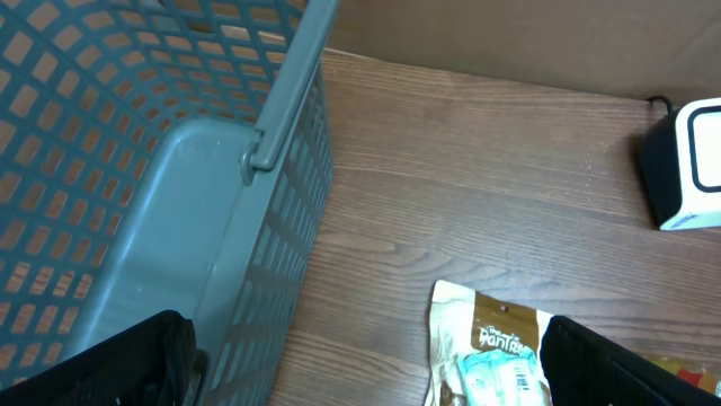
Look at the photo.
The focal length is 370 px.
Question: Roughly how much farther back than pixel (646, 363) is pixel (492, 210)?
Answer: 37.0 cm

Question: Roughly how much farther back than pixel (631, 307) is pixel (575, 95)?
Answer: 8.7 cm

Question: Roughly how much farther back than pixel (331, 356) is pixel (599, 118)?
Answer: 6.2 cm

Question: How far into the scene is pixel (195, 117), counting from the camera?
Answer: 47.8 cm

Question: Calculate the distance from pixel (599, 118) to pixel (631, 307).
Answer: 23.2 cm

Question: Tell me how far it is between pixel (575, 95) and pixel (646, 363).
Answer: 50.0 cm

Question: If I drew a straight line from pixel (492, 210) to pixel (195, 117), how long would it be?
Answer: 39.6 cm

